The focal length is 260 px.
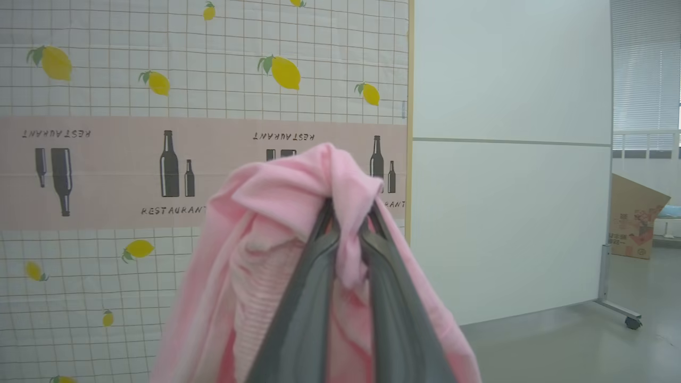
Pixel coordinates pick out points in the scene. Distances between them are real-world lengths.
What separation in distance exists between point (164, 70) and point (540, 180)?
4.713 ft

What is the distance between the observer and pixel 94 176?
0.657 metres

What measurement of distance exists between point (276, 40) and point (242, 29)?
95 millimetres

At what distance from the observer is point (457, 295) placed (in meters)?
1.057

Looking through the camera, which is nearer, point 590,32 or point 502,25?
point 502,25

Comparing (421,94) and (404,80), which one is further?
(421,94)

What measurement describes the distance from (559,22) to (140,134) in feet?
5.472

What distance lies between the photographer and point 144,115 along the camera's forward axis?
2.200 feet

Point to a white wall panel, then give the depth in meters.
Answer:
[511, 159], 1.064 meters

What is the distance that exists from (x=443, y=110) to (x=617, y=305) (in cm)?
139.1

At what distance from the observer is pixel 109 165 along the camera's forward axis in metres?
0.662

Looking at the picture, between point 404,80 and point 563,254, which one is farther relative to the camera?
point 563,254

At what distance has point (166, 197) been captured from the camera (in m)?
0.695

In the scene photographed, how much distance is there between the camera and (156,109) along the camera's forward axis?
67.5cm

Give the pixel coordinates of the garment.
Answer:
[298,186]

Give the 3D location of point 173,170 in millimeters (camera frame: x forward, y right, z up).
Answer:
(694, -453, 27)

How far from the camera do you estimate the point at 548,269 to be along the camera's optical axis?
1.143 metres

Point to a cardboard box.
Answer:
[636, 218]

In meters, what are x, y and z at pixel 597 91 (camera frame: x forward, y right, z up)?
(1.169, 1.221, 0.419)

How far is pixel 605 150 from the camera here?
3.823 ft
